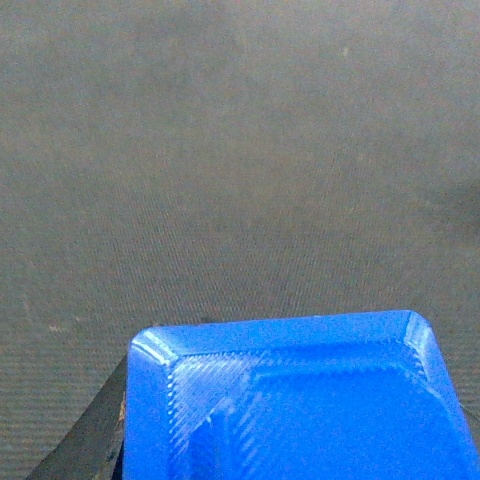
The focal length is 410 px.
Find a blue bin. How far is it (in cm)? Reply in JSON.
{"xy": [338, 395], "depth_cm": 6.1}
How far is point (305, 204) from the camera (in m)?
0.22
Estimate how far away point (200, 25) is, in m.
0.36
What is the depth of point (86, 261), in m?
0.19
